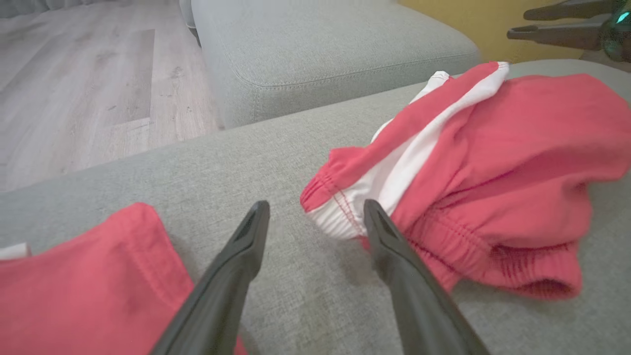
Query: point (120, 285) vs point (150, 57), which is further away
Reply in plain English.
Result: Point (150, 57) is further away.
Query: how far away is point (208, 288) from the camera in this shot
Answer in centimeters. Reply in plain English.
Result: The depth is 6.7cm.
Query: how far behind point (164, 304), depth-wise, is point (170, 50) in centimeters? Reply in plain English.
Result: It's 121.4cm farther away.
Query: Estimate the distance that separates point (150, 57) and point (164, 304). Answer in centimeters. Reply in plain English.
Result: Best guess: 160.3cm.
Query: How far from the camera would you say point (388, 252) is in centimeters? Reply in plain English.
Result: Its depth is about 7.9cm.
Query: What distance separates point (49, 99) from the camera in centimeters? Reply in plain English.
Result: It's 97.7cm away.
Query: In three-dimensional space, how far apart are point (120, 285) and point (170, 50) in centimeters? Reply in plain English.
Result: Best guess: 163.0cm.
